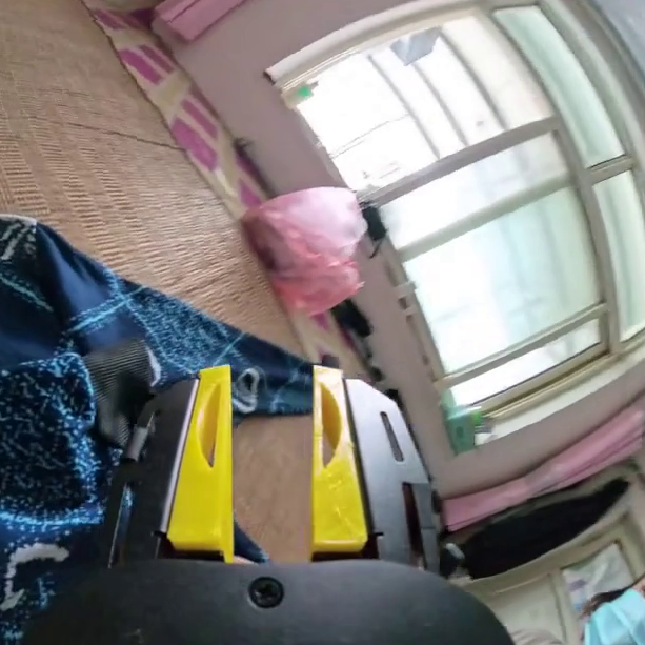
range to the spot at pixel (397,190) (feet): 4.4
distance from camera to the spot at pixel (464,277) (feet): 4.9
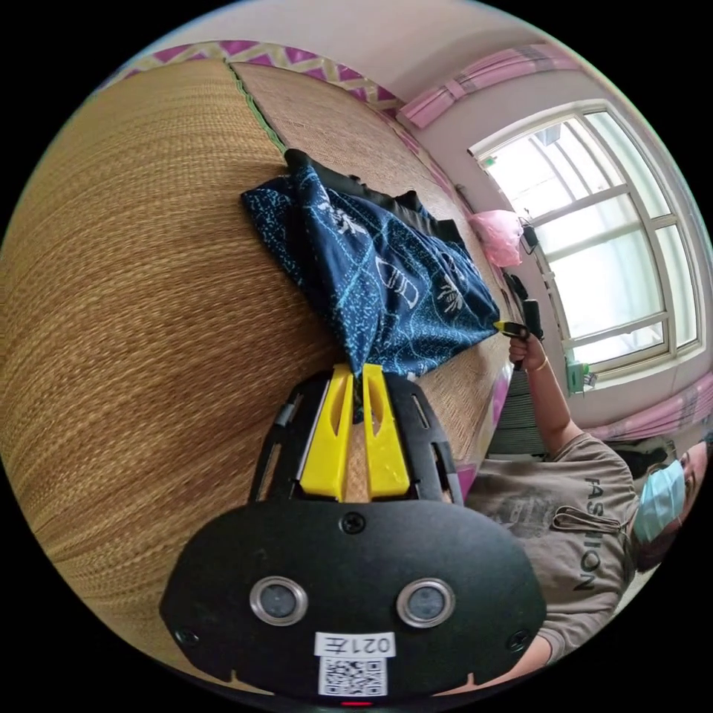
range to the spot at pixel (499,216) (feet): 2.7
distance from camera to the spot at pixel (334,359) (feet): 0.7
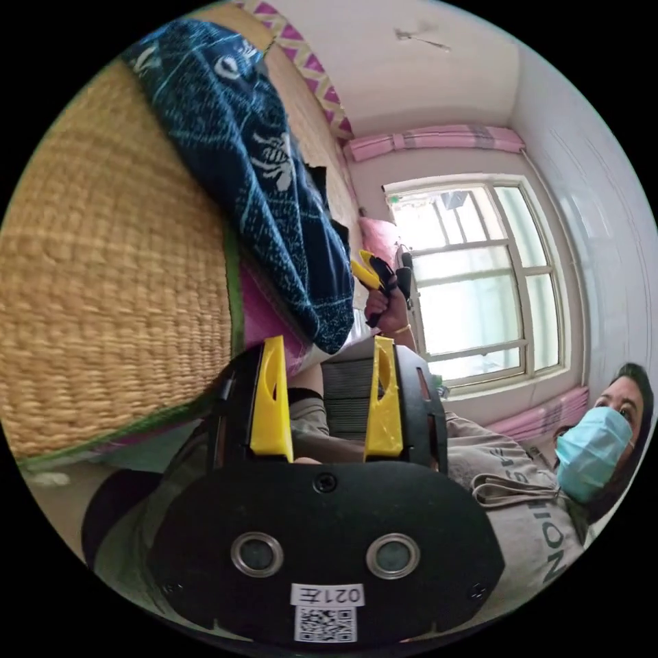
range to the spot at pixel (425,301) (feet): 6.0
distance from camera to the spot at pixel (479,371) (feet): 5.7
